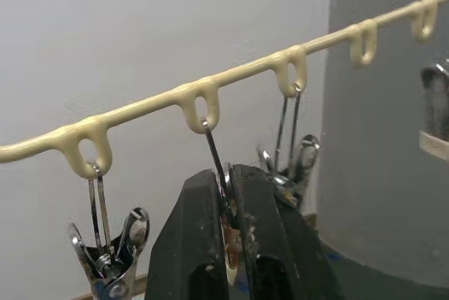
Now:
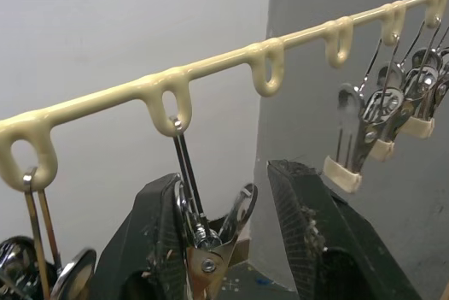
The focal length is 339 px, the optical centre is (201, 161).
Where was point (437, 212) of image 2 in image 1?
out of view
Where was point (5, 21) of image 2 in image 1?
[92, 23]
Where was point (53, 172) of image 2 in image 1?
moved
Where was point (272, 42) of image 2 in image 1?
[367, 24]
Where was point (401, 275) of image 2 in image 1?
on the gripper
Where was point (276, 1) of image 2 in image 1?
out of view
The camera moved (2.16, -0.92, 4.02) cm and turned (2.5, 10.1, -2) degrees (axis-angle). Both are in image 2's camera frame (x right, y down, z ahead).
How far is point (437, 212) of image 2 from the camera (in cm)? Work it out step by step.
Same point in image 1: out of view, so can't triangulate
Depth by eye ≈ 70.6 cm
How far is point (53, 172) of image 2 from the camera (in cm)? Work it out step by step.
Same point in image 1: it moved, so can't triangulate
Depth by eye ≈ 8.3 cm
